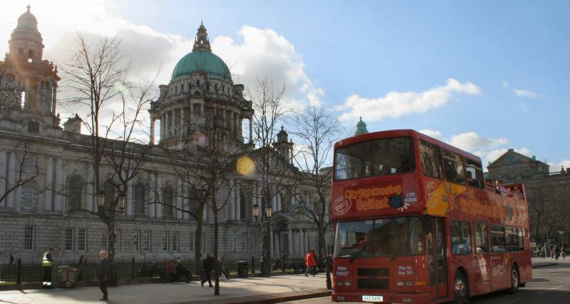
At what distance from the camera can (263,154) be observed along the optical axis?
98.8 feet

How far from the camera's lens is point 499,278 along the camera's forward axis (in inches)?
689

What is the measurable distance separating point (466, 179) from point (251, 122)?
66.0ft

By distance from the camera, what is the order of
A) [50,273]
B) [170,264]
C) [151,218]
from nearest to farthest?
[50,273], [170,264], [151,218]

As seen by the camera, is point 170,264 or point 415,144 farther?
point 170,264

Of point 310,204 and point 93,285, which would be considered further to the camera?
point 310,204

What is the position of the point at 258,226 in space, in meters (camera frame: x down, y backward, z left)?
(10.03, -70.31, 3.62)

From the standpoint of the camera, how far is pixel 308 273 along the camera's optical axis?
33.0m

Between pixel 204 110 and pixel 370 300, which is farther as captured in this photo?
pixel 204 110

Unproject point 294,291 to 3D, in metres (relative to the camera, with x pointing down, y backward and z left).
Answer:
(5.65, -21.00, -0.39)

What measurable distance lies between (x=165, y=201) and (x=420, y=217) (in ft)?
170

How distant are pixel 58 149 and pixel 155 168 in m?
11.9

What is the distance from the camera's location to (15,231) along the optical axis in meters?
47.3

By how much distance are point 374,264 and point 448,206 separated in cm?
286

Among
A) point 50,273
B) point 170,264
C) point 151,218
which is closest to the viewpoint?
point 50,273

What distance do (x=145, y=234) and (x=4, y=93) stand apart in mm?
40559

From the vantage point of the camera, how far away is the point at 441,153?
48.1 feet

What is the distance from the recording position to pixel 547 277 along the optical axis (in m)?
28.1

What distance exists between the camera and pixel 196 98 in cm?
7694

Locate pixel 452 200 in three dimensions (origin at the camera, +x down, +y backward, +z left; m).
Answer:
(1.36, -14.54, -4.68)

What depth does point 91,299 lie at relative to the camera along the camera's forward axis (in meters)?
18.0

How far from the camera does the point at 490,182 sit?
18531 millimetres

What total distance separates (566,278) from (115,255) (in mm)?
43609
